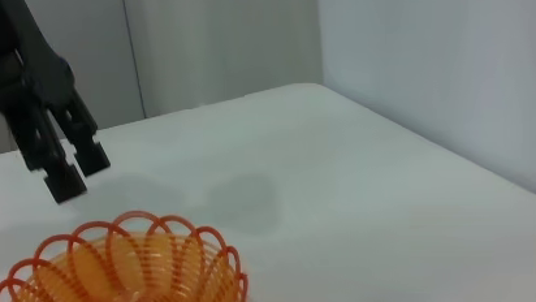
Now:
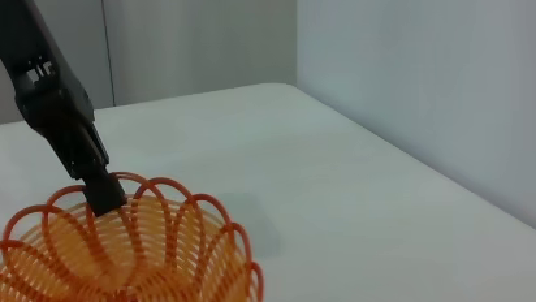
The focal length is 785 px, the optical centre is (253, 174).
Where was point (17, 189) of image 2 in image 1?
[47, 210]
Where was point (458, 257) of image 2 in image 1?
[500, 253]
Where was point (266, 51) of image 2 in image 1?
[289, 50]
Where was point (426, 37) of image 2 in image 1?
[452, 26]
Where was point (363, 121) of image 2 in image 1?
[393, 116]
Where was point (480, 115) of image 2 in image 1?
[514, 103]
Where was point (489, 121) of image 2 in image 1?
[524, 109]
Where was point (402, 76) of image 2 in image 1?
[430, 67]
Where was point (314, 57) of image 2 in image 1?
[338, 54]
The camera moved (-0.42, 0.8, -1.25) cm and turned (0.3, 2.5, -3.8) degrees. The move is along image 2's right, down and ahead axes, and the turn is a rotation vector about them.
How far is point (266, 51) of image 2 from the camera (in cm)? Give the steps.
In image 1: (289, 50)
Lens distortion: small
Corrected for the turn = (289, 50) rotated by (-0.3, -2.5, 3.8) degrees = (263, 56)
Shift in y = 56 - 51 = 5 px, too small to triangulate
Depth by eye ≈ 106.0 cm
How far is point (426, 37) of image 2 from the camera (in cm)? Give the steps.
In image 1: (452, 26)
Lens distortion: small
Corrected for the turn = (452, 26) rotated by (-0.3, -2.5, 3.8) degrees = (425, 44)
Shift in y = 44 - 37 = 7 px, too small to triangulate
Depth by eye ≈ 67.7 cm
